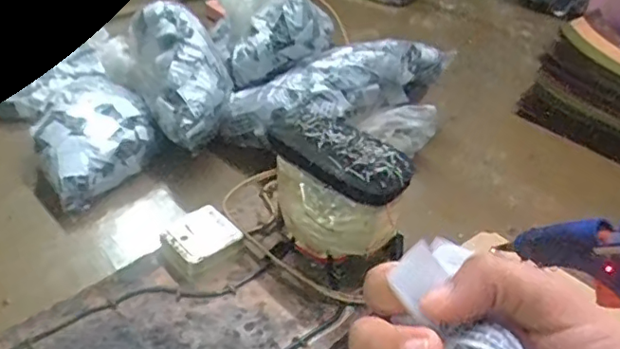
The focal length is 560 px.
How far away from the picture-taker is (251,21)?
58.7 cm

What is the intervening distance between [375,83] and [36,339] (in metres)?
0.351

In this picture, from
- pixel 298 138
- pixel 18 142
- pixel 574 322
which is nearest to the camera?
pixel 574 322

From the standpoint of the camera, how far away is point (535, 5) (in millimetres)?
999

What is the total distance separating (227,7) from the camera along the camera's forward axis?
0.601m

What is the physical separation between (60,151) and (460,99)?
46.8cm

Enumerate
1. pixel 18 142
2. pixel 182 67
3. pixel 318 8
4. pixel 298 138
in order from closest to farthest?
pixel 298 138 < pixel 182 67 < pixel 18 142 < pixel 318 8

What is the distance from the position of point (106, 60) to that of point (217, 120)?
0.497ft

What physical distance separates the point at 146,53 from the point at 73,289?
25.1cm

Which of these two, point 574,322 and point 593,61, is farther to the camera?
point 593,61

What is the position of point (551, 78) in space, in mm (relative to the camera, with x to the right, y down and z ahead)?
(267, -106, 625)

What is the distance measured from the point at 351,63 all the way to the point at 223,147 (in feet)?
0.511

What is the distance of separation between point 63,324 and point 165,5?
1.071 ft

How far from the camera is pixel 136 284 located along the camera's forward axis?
15.61 inches

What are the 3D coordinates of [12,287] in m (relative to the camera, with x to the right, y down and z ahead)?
(-0.228, 0.087, 0.432)

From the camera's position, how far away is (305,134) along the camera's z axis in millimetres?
381

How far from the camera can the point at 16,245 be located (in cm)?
47.0

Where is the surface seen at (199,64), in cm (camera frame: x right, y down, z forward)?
(-10.3, -10.2, 52.7)

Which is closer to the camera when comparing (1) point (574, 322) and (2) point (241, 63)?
(1) point (574, 322)

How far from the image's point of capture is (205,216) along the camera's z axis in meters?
0.421

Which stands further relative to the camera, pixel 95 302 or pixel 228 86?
pixel 228 86

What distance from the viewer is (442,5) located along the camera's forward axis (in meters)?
1.095

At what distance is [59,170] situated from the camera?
488mm
